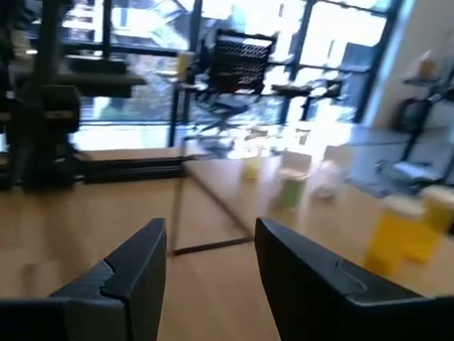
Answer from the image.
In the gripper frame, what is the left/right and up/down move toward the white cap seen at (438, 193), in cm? right 19.3, down 5.1
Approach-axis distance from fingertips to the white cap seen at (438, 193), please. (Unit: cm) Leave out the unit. 14.2
